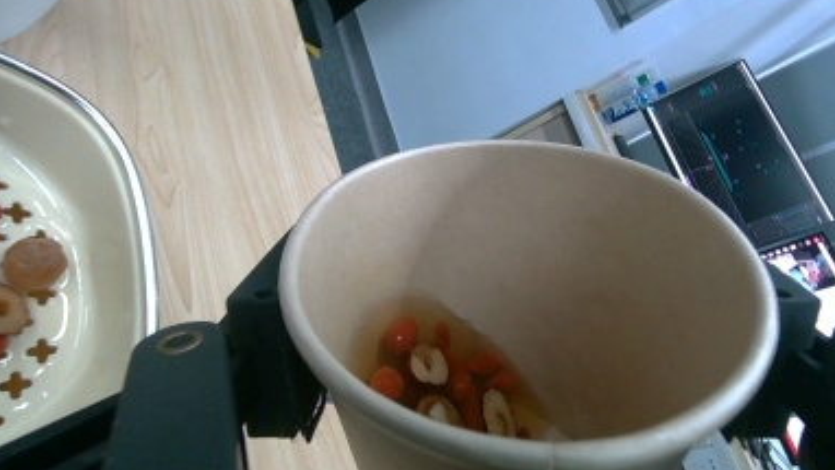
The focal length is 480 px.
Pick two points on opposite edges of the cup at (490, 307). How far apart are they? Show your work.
Actual size ≈ 6.8 cm
Edges: (283, 307), (774, 307)
Size in pixels = 774 - 283 = 491 px
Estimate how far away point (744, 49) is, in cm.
152.1
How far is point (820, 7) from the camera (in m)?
1.42
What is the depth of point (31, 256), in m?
0.14
